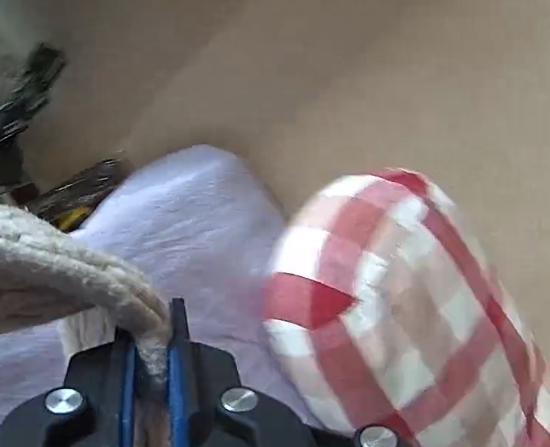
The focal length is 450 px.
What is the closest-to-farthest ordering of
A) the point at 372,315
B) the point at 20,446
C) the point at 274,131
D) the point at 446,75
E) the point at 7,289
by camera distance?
the point at 20,446 < the point at 7,289 < the point at 372,315 < the point at 446,75 < the point at 274,131

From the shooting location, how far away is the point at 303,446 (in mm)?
69

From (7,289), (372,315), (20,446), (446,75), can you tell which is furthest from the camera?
(446,75)

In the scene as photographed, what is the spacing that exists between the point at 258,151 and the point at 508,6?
31.6 cm

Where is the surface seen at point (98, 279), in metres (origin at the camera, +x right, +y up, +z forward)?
(-0.039, -0.013, 0.096)

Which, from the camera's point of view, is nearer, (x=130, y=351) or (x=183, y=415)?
(x=183, y=415)

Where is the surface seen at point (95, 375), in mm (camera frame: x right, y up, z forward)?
(-36, -32, 86)

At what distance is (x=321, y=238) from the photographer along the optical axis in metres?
0.334

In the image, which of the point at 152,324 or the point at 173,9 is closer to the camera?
the point at 152,324

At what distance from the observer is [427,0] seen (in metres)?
0.366

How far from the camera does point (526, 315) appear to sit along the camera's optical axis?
439mm

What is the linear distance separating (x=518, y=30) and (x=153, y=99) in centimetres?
42.0

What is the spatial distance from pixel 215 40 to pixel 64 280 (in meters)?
0.434

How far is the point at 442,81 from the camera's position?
15.48 inches

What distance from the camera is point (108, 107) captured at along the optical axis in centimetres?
54.7

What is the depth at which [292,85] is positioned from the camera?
0.463m

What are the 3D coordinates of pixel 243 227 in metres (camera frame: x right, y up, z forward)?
(-0.027, -0.003, 0.397)

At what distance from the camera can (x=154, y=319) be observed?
0.103m

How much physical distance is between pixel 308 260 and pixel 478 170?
0.209m

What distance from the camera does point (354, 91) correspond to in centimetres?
43.8

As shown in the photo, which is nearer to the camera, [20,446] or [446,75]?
[20,446]

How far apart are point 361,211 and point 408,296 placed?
0.231ft

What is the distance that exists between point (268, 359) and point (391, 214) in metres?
0.138
